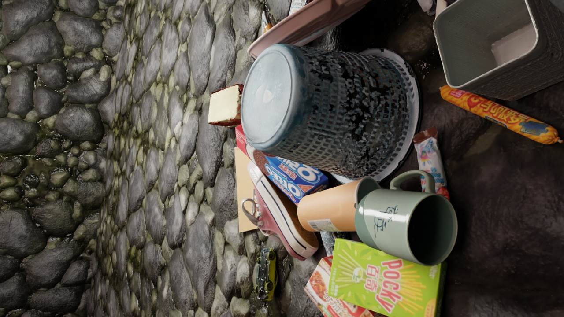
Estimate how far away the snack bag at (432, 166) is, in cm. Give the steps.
Edge pixels: (434, 126), (448, 199)
Actual size ≈ 9.8 cm
Size in the image = √((448 − 434)² + (199 − 126)²) = 74 px
Focal length ≈ 400 px
Depth = focal length × actual size ÷ size in the image = 400 × 9.8 ÷ 74 = 53.0 cm
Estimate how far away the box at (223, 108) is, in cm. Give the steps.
Edge pixels: (232, 85), (232, 127)
Actual size ≈ 10.1 cm
Size in the image = 127 − 85 = 42 px
Depth = focal length × actual size ÷ size in the image = 400 × 10.1 ÷ 42 = 96.2 cm
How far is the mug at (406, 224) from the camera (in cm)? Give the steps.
Edge pixels: (354, 218), (457, 218)
Actual size ≈ 12.9 cm
Size in the image = 457 − 354 = 103 px
Depth = focal length × actual size ÷ size in the image = 400 × 12.9 ÷ 103 = 50.1 cm
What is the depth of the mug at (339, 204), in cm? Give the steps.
Edge pixels: (297, 213), (380, 187)
Actual size ≈ 13.4 cm
Size in the image = √((380 − 297)² + (213 − 187)²) = 87 px
Depth = focal length × actual size ÷ size in the image = 400 × 13.4 ÷ 87 = 61.6 cm
